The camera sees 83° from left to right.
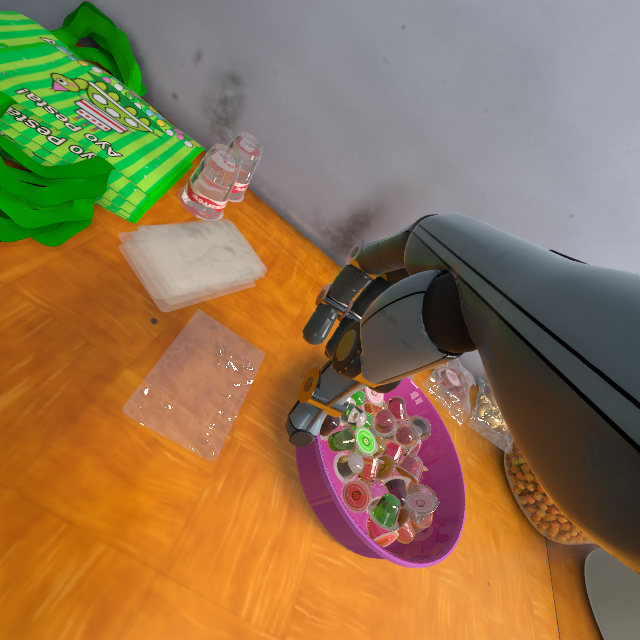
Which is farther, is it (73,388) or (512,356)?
(73,388)

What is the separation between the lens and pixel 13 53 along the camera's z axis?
0.433 m

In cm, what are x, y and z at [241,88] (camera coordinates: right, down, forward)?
(-11.6, -34.1, 52.8)

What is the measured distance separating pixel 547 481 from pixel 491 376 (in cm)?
2.1

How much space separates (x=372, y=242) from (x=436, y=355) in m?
0.098

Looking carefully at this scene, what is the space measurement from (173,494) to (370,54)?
548 millimetres

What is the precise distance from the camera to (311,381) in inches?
6.47

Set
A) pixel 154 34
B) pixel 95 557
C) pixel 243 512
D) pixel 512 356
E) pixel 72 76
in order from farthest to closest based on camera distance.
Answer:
pixel 154 34
pixel 72 76
pixel 243 512
pixel 95 557
pixel 512 356

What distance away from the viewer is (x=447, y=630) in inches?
14.98

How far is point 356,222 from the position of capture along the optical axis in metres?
0.602

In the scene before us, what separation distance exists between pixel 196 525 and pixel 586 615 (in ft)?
2.039

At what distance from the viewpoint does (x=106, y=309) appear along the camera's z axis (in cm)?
34.6

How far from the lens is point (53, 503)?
9.74 inches

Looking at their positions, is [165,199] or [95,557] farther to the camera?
[165,199]

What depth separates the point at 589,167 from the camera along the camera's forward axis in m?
0.473

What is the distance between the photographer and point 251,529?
316mm

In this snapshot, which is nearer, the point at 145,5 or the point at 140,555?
the point at 140,555

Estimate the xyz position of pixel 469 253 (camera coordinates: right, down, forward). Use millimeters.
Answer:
(42, -19, 101)

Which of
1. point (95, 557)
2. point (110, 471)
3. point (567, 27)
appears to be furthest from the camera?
point (567, 27)

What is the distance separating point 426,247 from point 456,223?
0.012m

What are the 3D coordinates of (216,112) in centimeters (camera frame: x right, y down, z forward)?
(-16.1, -32.3, 55.8)

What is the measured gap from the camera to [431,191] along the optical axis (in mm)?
542

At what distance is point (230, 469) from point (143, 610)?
0.113 meters
